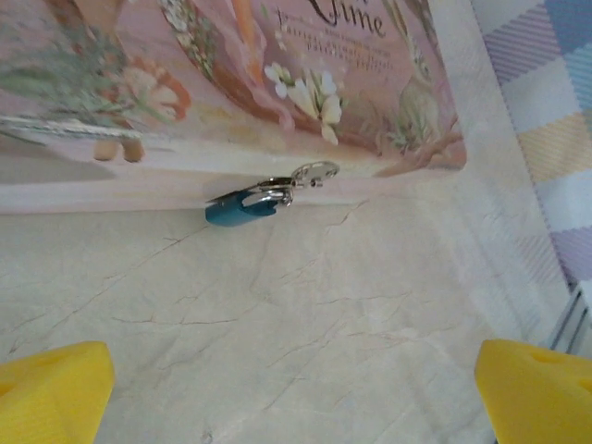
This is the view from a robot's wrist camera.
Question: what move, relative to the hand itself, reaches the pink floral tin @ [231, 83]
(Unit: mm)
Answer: left: 19 millimeters; up: 62 millimeters; forward: 52 millimeters

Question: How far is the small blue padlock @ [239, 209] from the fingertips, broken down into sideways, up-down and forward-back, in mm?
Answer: left: 24 millimeters; up: 6 millimeters; forward: 81 millimeters

